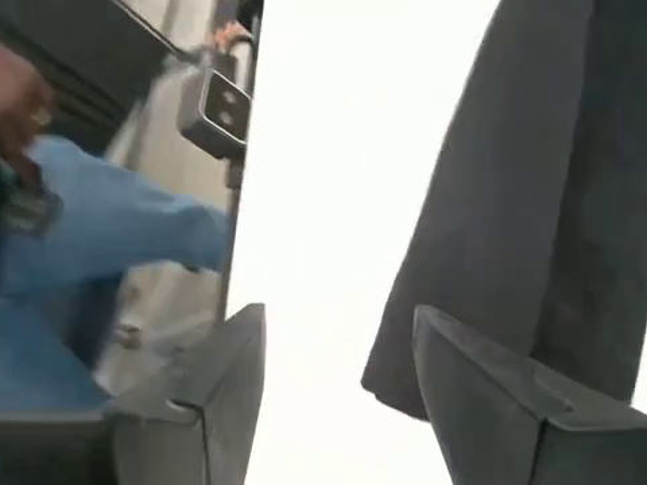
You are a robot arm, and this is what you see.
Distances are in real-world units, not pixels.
The straight-line distance between pixel [595, 301] and pixel [356, 456] is 11.4 centimeters.
Along the camera's viewing axis, pixel [111, 119] is 205.4 centimeters out.
A string stretched from pixel [196, 224] to pixel [295, 232] would measure 72.4 centimeters.
The range from the camera to pixel [356, 456] is 18.9 centimeters.
Of pixel [169, 27] and pixel [196, 224], the more distant from the viewpoint is pixel [169, 27].
The camera is separated from pixel [595, 301] by 16.3 centimeters.
Measured point to point, pixel [169, 27] and pixel [615, 383] are 275.4 centimeters apart.
The depth of pixel [295, 232] is 25.5 centimeters.
